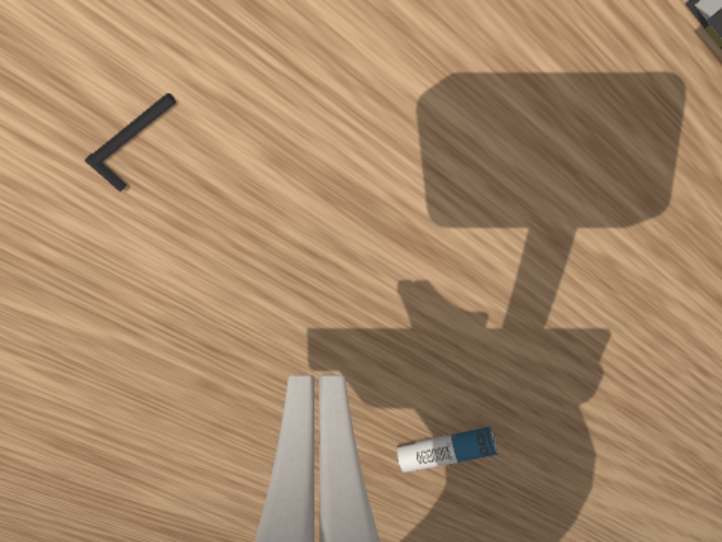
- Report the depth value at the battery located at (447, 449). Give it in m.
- ~0.315 metres
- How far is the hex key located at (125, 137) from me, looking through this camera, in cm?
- ~19.8 centimetres
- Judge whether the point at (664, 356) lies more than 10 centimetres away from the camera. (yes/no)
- Yes
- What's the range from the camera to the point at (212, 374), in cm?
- ~28.5 centimetres
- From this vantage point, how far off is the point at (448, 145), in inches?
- ~8.3 inches
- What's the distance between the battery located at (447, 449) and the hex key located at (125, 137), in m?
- ~0.217 metres
